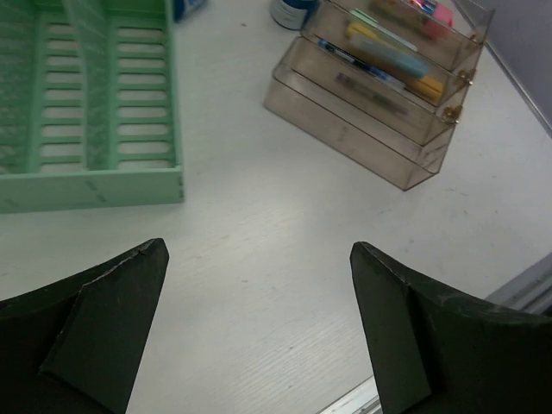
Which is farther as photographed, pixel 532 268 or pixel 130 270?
pixel 532 268

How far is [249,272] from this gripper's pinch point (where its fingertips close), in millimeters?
236

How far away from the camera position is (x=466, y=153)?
0.49 m

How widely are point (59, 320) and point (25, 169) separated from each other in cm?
35.8

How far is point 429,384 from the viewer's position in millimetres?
76

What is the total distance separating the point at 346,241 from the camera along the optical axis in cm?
41.4

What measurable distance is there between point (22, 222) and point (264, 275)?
25.9cm

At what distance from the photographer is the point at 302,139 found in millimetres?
445

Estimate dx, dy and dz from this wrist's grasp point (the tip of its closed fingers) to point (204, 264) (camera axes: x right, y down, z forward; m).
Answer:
(-0.066, 0.043, 0.222)

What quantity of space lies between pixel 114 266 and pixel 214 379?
0.915 ft

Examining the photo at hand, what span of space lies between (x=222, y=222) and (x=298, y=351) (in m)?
0.16

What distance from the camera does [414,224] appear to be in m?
0.44

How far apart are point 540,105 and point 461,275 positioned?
1.250ft

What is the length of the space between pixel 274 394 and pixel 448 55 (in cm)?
55.3

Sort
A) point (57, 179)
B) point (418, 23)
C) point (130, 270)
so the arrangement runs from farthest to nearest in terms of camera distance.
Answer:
1. point (418, 23)
2. point (57, 179)
3. point (130, 270)

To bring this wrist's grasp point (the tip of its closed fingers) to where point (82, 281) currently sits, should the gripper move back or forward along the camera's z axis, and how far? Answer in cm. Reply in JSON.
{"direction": "back", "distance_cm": 5.5}

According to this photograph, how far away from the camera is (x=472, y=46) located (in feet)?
1.67

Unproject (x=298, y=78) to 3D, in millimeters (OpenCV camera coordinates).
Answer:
(41, -183, 472)

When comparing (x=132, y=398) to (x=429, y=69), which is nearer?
(x=132, y=398)

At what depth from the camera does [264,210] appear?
40.5 cm

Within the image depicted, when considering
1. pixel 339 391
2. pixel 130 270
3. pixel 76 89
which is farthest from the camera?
pixel 76 89

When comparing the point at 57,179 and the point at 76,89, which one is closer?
the point at 57,179

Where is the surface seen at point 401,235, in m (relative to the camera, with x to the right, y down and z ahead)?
(0.169, 0.033, 0.432)

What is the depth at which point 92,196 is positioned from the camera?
1.095ft

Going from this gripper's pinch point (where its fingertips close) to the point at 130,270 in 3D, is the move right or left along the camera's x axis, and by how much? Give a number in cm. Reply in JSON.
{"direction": "left", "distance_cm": 4.2}

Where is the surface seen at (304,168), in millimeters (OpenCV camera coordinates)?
(45, -53, 432)

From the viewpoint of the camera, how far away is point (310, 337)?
37.2cm
